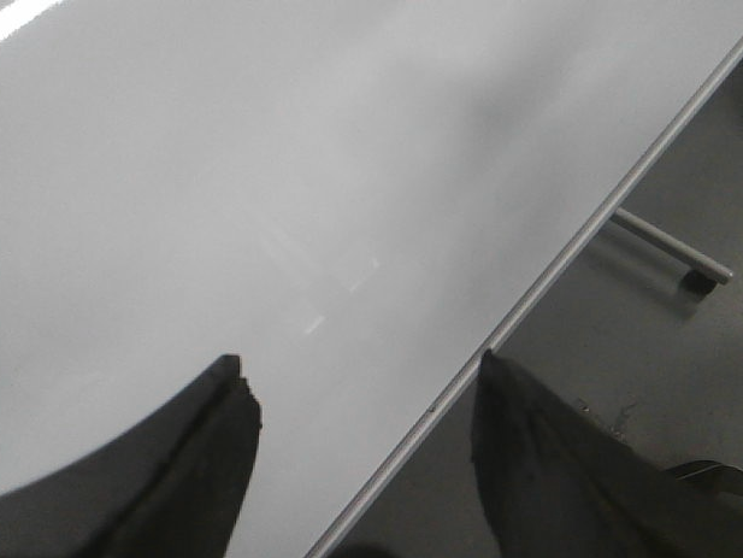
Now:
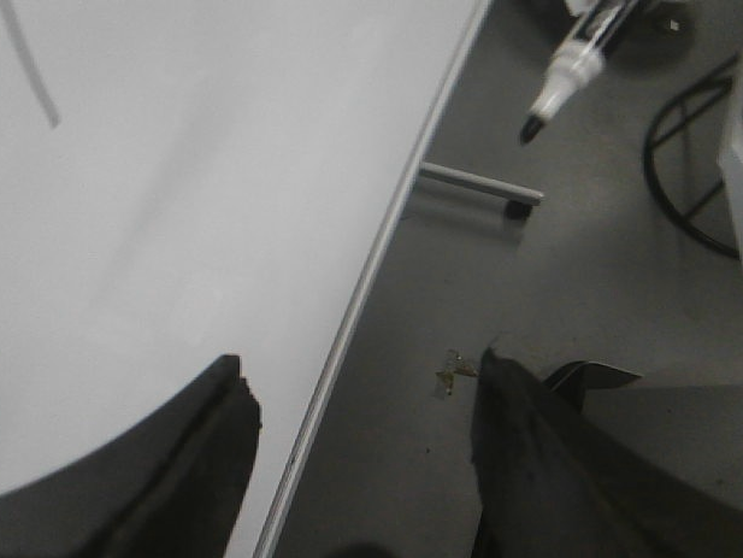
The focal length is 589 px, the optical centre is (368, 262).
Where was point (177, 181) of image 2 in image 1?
[425, 122]
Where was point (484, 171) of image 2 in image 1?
[673, 233]
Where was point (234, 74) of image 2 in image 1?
[502, 43]
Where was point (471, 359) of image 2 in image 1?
[598, 415]
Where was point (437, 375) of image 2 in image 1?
hidden
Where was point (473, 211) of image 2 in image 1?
[648, 269]
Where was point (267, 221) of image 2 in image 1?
[483, 186]
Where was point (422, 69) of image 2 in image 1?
[670, 94]
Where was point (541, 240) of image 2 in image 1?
[715, 322]
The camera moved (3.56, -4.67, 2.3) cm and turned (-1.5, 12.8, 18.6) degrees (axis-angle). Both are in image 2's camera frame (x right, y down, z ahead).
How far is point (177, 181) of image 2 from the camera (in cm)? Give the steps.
In image 1: (425, 122)
Lens distortion: small
With the camera's turn undone = (425, 122) rotated by (1.5, -12.8, -18.6) degrees = (244, 114)
Disparity in x = 244 - 177 = 67 px
Pixels from centre = 244 - 368 = -124 px
Depth = (focal length * move right - pixels from centre * move ahead) / disparity = (589 * 3.56 - (-124) * 2.3) / 67 = (2096.84 - (-285.2)) / 67 = 2382.04 / 67 = 35.6 cm
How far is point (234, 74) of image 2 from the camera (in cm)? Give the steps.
In image 1: (502, 43)
Lens distortion: small
With the camera's turn undone = (502, 43) rotated by (1.5, -12.8, -18.6) degrees = (293, 18)
Disparity in x = 293 - 234 = 59 px
Pixels from centre = 293 - 368 = -75 px
Depth = (focal length * move right - pixels from centre * move ahead) / disparity = (589 * 3.56 - (-75) * 2.3) / 59 = (2096.84 - (-172.5)) / 59 = 2269.34 / 59 = 38.5 cm
